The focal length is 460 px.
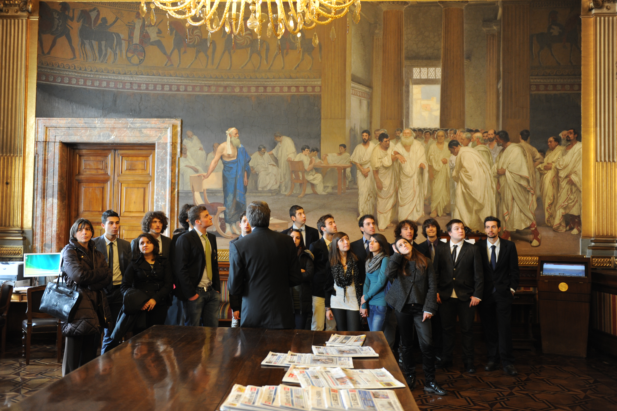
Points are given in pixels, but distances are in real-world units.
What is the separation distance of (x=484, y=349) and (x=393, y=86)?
3.94 m

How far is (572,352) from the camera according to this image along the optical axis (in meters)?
5.79

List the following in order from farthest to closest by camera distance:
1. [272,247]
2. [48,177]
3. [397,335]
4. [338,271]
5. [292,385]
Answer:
[48,177] → [397,335] → [338,271] → [272,247] → [292,385]

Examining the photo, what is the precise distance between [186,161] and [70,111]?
6.31ft

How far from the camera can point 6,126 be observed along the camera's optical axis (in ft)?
22.6

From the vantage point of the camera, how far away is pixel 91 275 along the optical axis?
12.4 ft

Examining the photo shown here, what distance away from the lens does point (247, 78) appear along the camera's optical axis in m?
7.04

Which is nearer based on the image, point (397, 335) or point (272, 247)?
point (272, 247)

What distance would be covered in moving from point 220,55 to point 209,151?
1493mm

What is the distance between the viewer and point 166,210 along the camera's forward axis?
697 centimetres

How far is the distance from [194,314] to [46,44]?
203 inches

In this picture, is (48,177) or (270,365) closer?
(270,365)

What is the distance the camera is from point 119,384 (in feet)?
6.72

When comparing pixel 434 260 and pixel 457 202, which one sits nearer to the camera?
pixel 434 260

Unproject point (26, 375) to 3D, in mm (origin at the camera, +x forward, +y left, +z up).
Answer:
(4797, 2929, -1760)

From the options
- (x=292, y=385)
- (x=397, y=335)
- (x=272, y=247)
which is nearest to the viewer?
(x=292, y=385)

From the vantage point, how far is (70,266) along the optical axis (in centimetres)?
372

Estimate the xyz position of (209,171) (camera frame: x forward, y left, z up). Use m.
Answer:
(6.99, 1.50, 0.52)

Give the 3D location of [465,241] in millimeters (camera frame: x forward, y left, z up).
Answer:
(5121, -1741, -398)

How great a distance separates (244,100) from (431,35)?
300 cm

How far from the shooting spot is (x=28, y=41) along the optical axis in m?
6.92

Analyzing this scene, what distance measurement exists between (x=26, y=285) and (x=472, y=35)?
23.6 ft

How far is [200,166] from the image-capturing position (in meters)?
7.00
